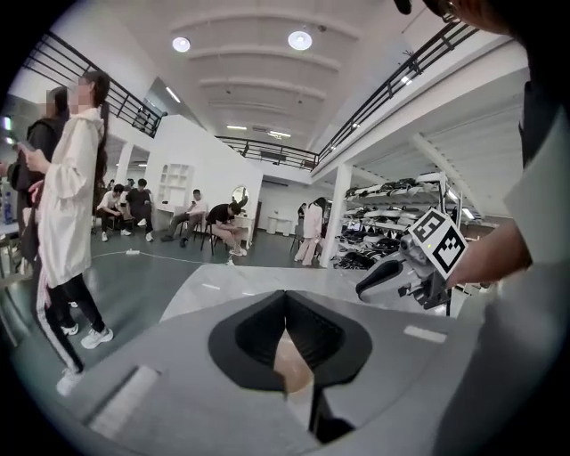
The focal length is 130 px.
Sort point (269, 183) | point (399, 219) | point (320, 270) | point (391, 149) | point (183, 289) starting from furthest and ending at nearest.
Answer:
point (269, 183), point (391, 149), point (399, 219), point (320, 270), point (183, 289)

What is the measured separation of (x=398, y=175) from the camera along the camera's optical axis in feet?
9.285

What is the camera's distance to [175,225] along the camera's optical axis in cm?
269.8

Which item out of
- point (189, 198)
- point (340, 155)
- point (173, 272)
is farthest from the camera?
point (189, 198)

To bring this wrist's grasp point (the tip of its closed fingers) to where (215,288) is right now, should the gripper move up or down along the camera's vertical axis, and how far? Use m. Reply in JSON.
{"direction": "down", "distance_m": 0.179}

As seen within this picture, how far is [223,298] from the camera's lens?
15.35 inches

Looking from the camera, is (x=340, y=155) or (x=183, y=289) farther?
(x=340, y=155)

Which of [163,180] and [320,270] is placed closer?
[320,270]

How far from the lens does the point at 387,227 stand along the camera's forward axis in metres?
1.476

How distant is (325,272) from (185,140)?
16.019ft

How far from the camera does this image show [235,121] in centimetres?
666.3

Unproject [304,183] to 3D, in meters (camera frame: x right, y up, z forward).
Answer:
(0.814, 1.686, 5.238)

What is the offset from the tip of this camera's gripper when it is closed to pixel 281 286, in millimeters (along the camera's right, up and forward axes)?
(-17, -215, 443)

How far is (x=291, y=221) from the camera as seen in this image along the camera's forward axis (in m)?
5.854

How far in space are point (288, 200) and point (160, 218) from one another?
15.234 feet

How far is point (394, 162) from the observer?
2330 mm

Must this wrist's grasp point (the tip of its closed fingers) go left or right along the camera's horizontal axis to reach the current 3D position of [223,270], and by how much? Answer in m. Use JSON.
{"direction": "left", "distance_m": 0.292}

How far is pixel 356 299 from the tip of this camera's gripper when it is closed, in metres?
0.586

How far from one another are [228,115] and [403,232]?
30.163 feet

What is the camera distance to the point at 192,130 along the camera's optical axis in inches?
122.64

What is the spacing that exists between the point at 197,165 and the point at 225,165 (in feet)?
2.824

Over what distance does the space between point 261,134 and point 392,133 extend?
316.84 inches

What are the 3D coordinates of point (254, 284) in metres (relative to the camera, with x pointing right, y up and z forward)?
(-0.123, -0.248, 0.523)

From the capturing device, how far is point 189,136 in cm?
311.8

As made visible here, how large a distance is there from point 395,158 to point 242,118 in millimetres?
7892

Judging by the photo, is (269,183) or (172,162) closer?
(172,162)

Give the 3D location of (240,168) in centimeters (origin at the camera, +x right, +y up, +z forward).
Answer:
(-120.2, 157.2, 350.7)
